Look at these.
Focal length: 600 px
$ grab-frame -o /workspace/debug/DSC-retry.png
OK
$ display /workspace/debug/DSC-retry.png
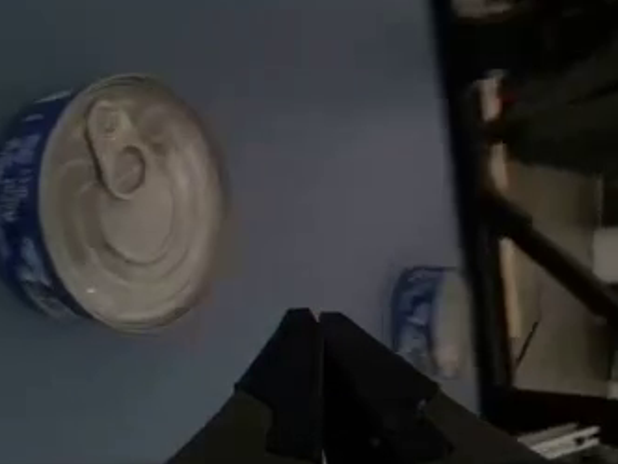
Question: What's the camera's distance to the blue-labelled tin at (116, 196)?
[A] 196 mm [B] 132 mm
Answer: [A] 196 mm

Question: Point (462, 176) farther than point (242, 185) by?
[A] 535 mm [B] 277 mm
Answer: [B] 277 mm

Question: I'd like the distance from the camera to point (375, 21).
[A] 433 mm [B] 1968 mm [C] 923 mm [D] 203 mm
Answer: [A] 433 mm

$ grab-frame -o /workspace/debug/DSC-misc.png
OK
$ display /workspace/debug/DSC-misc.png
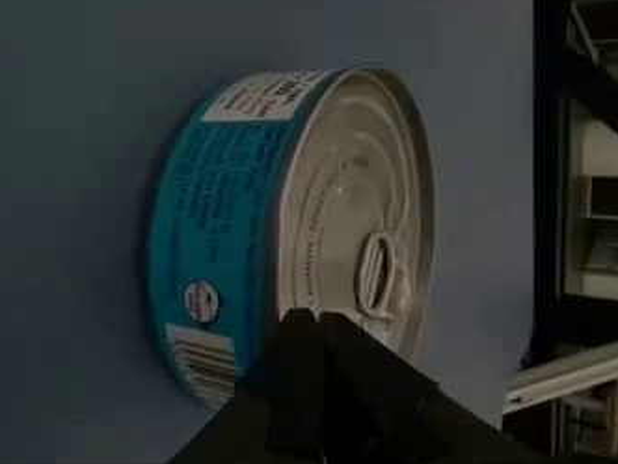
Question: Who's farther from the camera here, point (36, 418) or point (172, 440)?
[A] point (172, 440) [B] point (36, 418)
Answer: [A] point (172, 440)

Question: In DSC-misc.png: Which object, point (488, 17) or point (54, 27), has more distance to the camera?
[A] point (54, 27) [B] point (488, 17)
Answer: [B] point (488, 17)

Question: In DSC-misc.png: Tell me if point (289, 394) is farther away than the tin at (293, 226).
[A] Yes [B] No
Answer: [B] No

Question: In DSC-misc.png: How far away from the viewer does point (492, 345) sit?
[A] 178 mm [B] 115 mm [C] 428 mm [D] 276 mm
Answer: [C] 428 mm

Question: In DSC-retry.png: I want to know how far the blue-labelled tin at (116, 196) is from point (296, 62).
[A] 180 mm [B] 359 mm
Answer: [A] 180 mm

